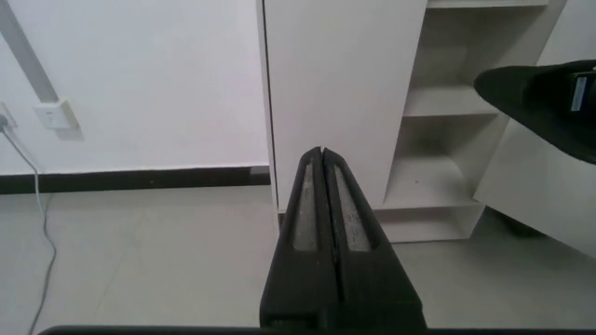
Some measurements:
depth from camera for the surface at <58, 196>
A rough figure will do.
31 inches.
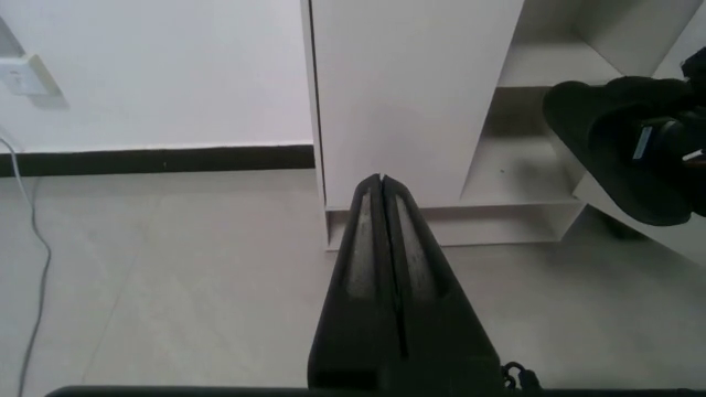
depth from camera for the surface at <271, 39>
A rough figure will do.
23 inches.
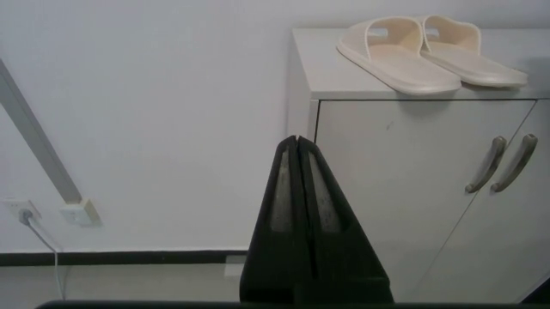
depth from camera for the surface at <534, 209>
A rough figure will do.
15 inches.
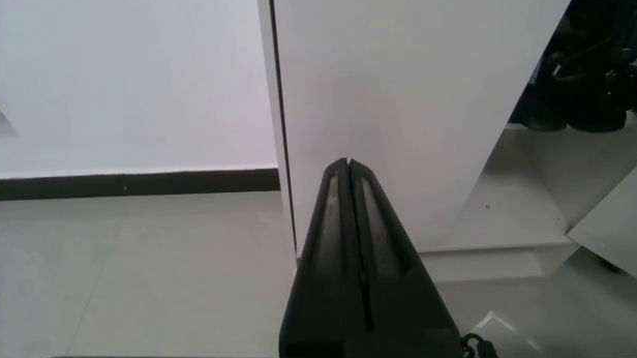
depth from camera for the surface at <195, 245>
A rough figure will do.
23 inches.
